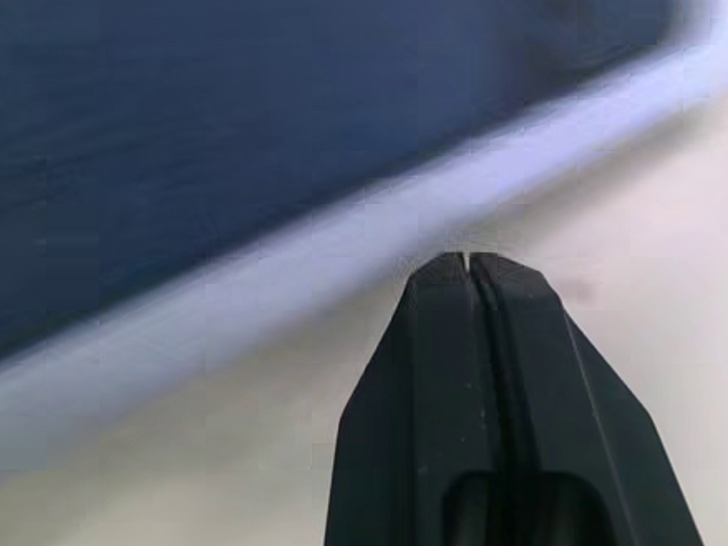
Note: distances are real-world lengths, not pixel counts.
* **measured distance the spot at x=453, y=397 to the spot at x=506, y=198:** 5.4 centimeters.
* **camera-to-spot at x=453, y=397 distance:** 6.5 centimeters.
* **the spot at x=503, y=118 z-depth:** 10.9 centimeters.
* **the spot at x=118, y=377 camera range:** 8.3 centimeters.
